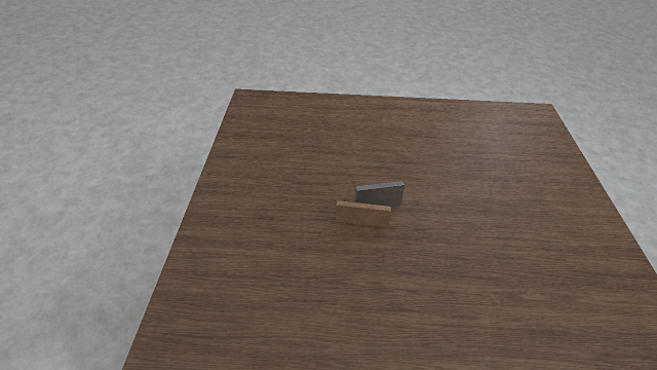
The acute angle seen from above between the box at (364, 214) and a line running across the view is 7 deg.
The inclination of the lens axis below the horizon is 41 deg.
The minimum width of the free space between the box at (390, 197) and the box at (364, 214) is 2.7 cm.
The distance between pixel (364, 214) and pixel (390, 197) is 9.8 cm.
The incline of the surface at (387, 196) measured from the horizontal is 90 deg.
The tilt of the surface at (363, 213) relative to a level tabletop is 88 deg.
